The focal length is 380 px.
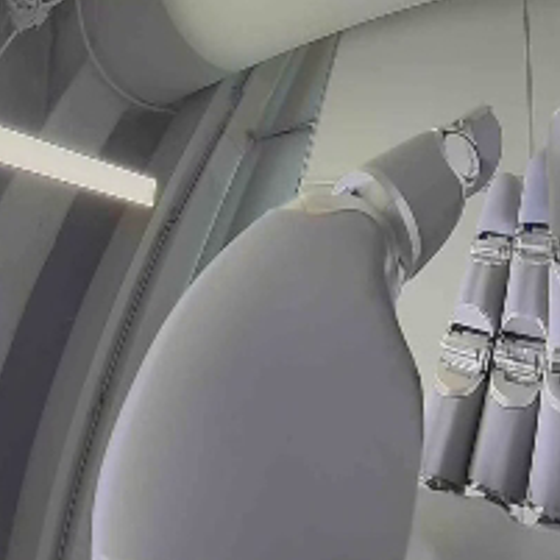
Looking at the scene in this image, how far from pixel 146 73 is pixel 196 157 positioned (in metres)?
0.481

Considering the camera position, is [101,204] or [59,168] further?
[101,204]

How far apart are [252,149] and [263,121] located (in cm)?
17.2

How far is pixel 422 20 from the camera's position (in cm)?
144.2

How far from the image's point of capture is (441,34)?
4.404 feet

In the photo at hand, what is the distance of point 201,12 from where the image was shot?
56.61 inches

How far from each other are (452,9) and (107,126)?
1758mm

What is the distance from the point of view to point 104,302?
1.863m

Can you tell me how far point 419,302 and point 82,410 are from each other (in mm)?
1582

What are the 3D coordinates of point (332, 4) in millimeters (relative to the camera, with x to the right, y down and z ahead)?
(154, -810, 1250)

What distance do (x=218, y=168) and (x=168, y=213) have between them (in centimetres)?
37.2

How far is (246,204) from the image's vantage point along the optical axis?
6.976 ft

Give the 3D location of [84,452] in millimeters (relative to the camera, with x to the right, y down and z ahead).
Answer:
(-982, 653, 1729)

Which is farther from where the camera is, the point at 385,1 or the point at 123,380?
the point at 123,380

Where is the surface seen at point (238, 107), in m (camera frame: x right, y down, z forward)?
(-0.282, -0.835, 2.269)

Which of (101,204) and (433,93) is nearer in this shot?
(433,93)

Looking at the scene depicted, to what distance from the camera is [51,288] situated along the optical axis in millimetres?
1863

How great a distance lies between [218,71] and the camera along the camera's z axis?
1734 millimetres

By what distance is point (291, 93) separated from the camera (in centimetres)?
227.2

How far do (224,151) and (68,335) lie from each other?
118.8 centimetres

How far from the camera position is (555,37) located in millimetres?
1021
